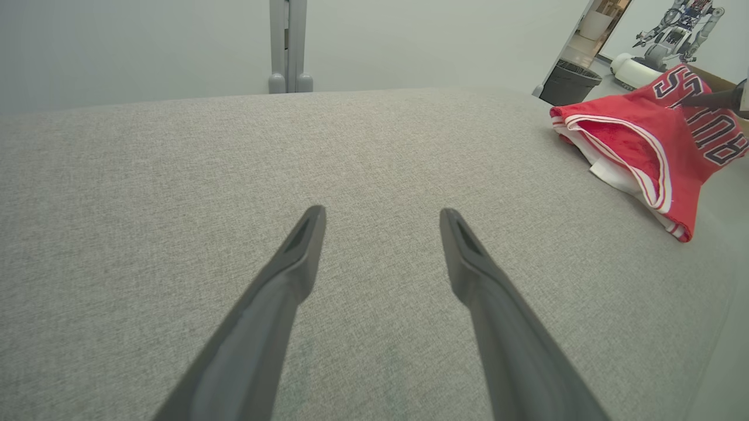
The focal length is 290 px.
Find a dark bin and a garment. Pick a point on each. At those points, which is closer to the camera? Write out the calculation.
Dark bin: pixel (570, 82), depth ~ 114.1 cm
Garment: pixel (656, 145), depth ~ 35.6 cm
Depths: 35.6 < 114.1
Closer to the camera: garment
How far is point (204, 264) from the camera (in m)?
0.170
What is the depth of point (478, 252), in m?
0.082
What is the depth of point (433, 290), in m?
0.192
